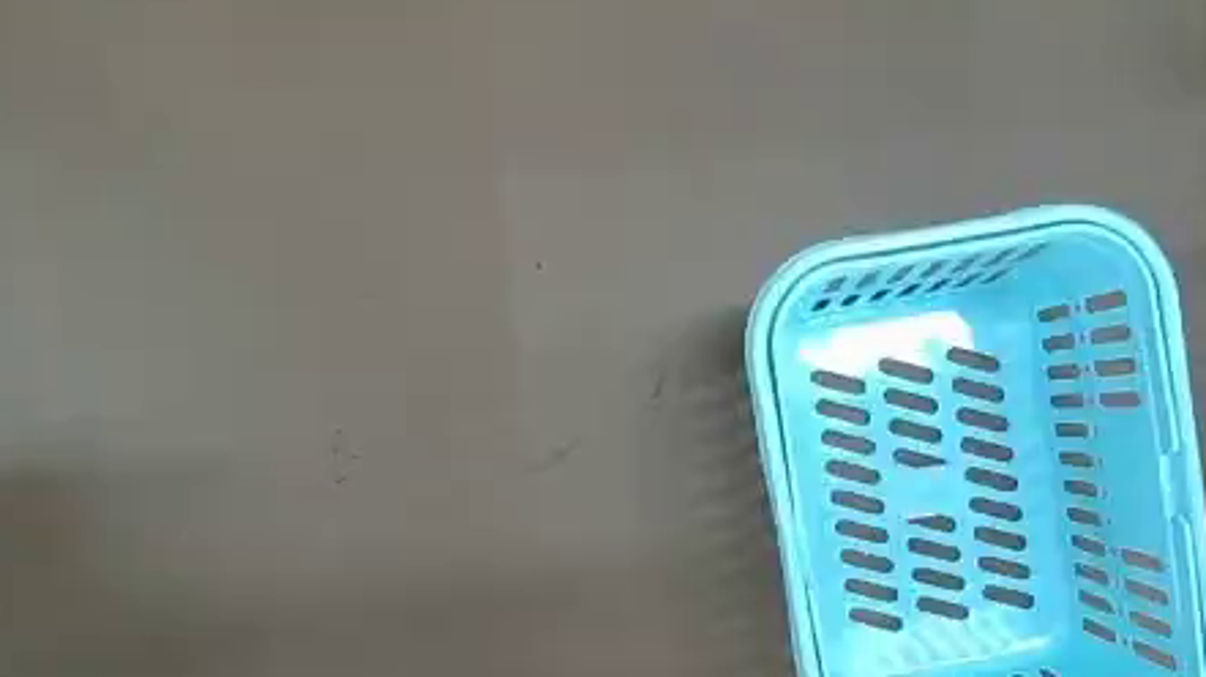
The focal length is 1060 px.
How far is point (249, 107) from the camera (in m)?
0.615
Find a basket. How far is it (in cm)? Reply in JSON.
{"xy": [986, 509], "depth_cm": 63.9}
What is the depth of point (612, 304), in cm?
62.9
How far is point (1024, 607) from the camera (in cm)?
64.4
